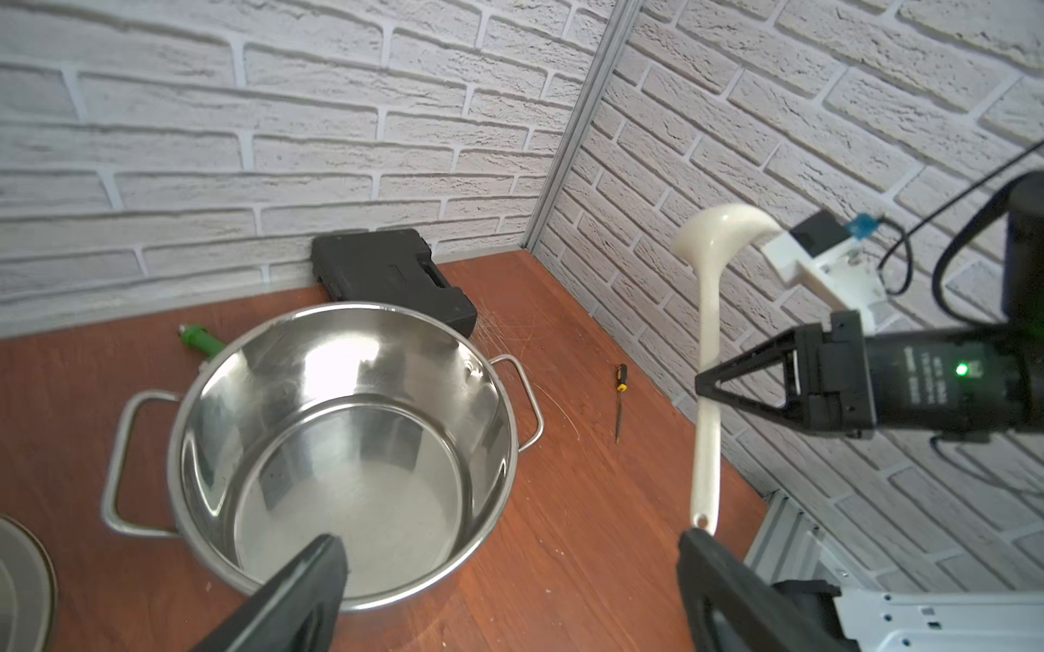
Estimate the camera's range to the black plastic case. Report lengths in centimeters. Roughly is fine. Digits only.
58

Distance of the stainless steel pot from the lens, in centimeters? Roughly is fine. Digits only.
46

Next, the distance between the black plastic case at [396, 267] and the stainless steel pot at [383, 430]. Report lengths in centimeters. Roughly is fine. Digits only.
25

